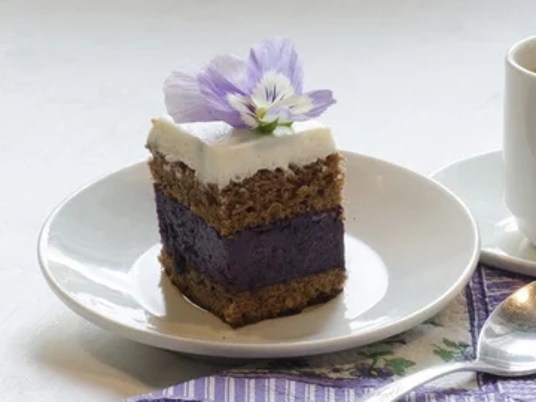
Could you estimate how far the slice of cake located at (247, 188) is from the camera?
64.5 cm.
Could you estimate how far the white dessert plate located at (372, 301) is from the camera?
67.0 cm.
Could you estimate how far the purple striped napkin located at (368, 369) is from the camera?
63.4 cm.
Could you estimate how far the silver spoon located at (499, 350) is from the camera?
63.8 cm.
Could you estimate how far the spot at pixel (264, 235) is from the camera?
65.8 cm.
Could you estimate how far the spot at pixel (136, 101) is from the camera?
89.7 cm.
